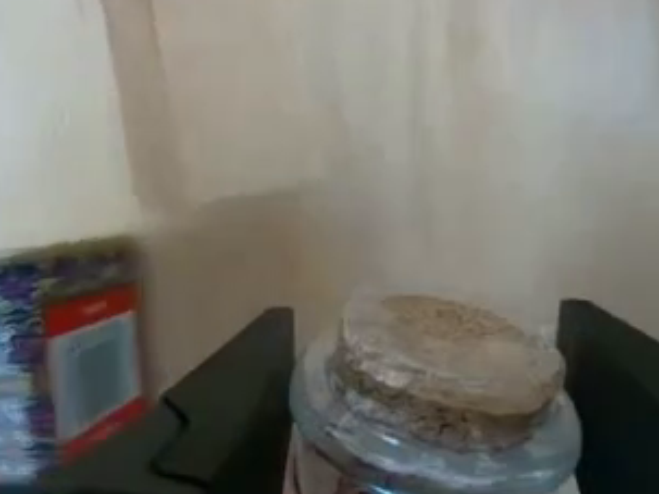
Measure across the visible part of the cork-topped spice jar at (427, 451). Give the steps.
Actual span ≈ 3.4 cm
Edges: (290, 439), (574, 464)
Apparent span = sqrt((574 - 290)^2 + (464 - 439)^2) = 285 px
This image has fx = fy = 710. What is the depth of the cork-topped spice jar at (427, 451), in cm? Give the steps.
Depth = focal length * actual span / apparent span = 710 * 3.4 / 285 = 8.5 cm
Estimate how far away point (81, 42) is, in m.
0.158
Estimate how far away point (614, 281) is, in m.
0.143
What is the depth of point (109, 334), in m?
0.136
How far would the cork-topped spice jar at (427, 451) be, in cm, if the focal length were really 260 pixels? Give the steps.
Depth = focal length * actual span / apparent span = 260 * 3.4 / 285 = 3.1 cm
